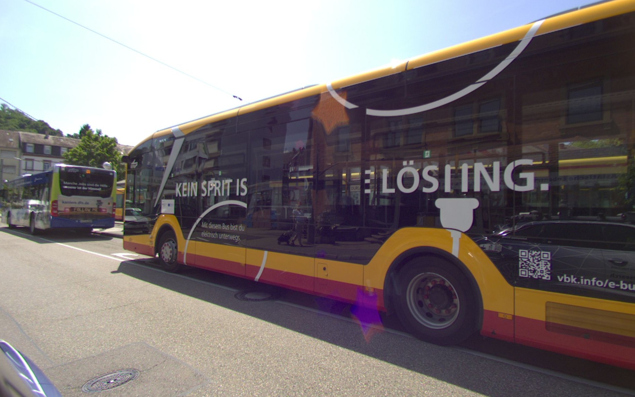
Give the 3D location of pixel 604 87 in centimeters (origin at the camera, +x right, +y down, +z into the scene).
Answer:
(247, -93, 309)

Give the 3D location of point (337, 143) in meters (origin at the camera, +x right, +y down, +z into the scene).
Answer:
(0.40, -1.06, 7.01)

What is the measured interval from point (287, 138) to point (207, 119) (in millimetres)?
2062

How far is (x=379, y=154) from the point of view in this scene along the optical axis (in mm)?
6381

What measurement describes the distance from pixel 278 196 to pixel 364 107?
4.81m

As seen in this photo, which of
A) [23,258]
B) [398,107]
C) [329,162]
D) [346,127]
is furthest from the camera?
[23,258]

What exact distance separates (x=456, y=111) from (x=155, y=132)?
273 inches

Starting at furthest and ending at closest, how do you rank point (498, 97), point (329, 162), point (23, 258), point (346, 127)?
1. point (23, 258)
2. point (329, 162)
3. point (346, 127)
4. point (498, 97)

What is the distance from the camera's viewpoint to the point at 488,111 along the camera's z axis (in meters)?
3.71

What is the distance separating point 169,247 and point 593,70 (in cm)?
753

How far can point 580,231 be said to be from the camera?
294cm

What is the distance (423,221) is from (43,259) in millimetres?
10163

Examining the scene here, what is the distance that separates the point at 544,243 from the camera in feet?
9.98

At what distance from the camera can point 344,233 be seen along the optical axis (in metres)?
4.65

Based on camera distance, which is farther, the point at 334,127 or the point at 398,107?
the point at 334,127

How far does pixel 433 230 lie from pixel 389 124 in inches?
56.1

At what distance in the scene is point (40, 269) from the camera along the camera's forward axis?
7.73 metres

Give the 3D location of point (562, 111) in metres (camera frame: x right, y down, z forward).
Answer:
(3.17, -1.10, 4.64)

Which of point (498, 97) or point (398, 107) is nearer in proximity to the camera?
point (498, 97)

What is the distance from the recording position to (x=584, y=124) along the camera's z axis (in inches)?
178

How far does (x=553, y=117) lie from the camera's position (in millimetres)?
4762

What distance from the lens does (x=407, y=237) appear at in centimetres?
393

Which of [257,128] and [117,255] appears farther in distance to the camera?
[117,255]
